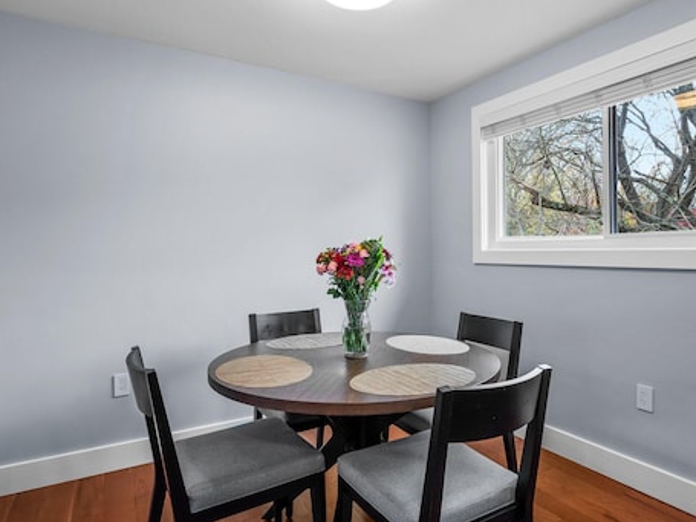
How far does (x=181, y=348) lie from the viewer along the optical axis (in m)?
2.60

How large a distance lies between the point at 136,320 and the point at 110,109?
1123 millimetres

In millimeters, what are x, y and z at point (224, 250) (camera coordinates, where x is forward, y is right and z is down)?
(2704, -725, -66)

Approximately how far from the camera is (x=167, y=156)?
8.36 feet

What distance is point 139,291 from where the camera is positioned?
2504mm

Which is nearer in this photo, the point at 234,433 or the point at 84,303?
the point at 234,433

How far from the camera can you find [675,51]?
6.08 feet

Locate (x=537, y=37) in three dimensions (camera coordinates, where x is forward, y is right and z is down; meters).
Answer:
(2.31, 1.03, -1.20)

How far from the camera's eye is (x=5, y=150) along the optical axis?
2.23 m

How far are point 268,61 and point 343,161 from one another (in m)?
0.77

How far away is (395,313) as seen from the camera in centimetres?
329

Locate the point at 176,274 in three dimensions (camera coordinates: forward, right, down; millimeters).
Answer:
(2584, -953, 75)

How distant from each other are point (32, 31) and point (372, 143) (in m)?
1.96

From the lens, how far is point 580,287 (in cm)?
230

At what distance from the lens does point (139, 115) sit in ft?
8.15

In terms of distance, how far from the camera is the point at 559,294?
242 centimetres

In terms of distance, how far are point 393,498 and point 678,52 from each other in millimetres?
2140

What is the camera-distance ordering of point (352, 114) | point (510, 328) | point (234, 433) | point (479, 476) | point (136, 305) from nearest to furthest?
point (479, 476)
point (234, 433)
point (510, 328)
point (136, 305)
point (352, 114)

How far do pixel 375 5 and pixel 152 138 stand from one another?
143 centimetres

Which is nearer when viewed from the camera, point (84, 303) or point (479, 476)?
point (479, 476)

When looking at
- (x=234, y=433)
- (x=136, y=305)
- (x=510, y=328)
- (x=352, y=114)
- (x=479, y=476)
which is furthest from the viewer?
(x=352, y=114)

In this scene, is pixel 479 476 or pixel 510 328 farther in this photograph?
pixel 510 328

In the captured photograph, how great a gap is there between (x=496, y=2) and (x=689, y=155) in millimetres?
1140
